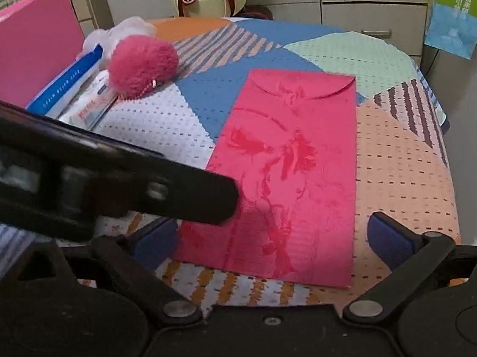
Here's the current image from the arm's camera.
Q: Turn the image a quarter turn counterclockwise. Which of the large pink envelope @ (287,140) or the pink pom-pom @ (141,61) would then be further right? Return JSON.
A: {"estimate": "the large pink envelope"}
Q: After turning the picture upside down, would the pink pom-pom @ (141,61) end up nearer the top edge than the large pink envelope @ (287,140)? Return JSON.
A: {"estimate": "no"}
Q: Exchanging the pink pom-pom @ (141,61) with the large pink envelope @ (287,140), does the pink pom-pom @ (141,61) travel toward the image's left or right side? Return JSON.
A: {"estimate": "right"}
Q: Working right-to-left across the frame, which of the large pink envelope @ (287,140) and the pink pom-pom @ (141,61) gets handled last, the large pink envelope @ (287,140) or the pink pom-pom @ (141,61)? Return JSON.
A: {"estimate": "the pink pom-pom"}
